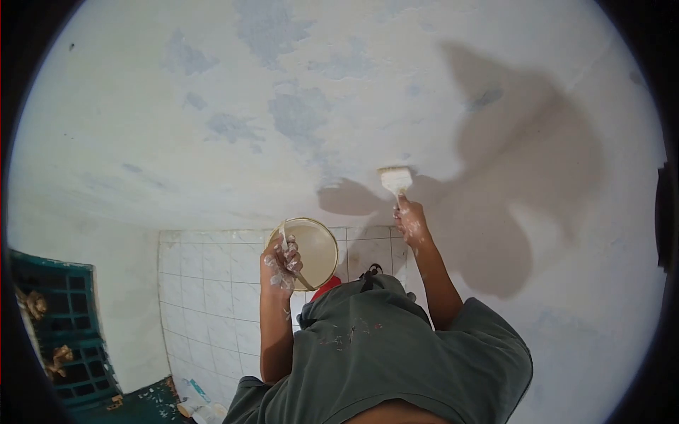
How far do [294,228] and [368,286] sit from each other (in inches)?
12.05

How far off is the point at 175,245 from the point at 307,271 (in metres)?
1.75

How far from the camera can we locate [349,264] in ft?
4.85

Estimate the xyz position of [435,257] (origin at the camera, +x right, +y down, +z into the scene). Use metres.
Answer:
(0.193, 0.083, 0.408)

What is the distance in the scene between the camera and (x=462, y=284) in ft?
1.88

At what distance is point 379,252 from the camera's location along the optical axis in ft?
4.80

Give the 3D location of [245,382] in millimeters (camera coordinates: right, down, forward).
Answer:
(-158, 274, 255)

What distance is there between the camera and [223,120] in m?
0.30

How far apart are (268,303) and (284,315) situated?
0.04 m

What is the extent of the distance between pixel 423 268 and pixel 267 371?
37.9cm

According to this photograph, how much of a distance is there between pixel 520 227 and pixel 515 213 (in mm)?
36

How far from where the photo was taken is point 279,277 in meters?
0.35

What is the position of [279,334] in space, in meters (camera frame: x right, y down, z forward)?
(-0.113, 0.213, 0.345)

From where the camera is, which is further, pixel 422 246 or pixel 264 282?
pixel 422 246

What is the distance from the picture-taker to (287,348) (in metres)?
0.35

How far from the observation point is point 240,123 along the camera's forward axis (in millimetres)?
321

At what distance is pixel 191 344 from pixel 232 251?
105.9 centimetres

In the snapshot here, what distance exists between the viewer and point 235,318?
1465mm

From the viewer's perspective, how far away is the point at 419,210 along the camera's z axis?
449 mm
